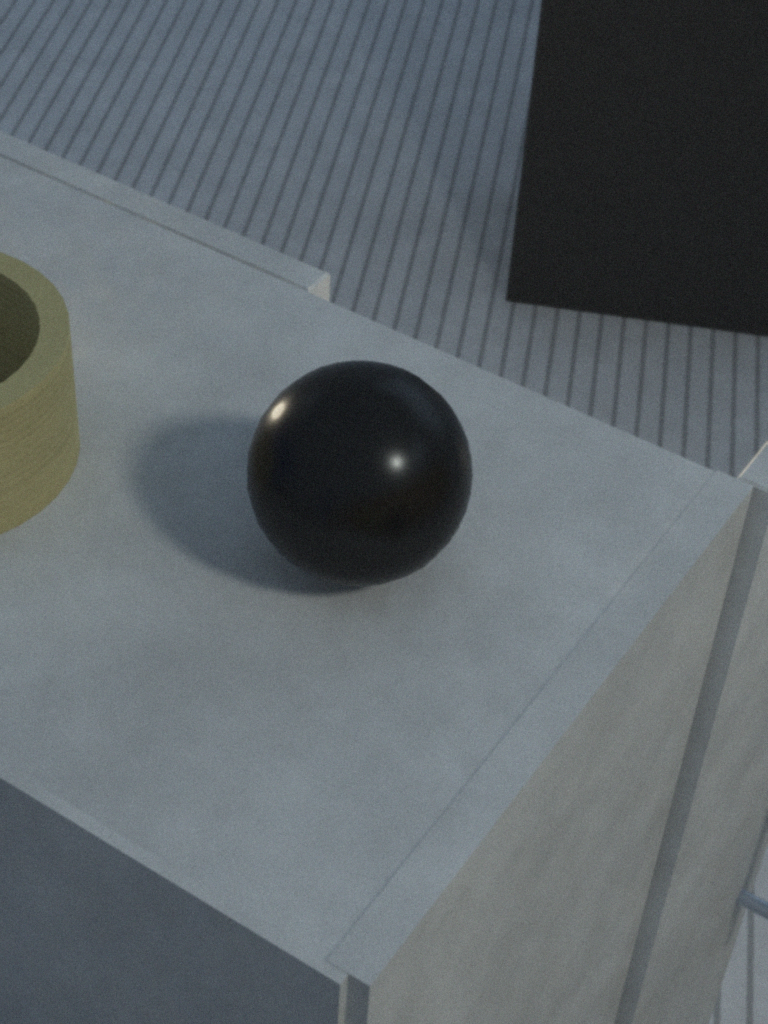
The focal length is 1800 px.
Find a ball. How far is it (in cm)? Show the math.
Pixel: (359, 473)
Endpoints: (247, 473), (472, 473)
Span in the image = 472 - 247 = 225 px
Physical span: about 6.5 cm
Distance = focal length * physical span / span in the image = 1800 * 6.5 / 225 = 52.0 cm
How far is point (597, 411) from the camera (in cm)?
264.8
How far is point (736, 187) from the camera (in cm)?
262.6
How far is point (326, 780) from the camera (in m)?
0.491
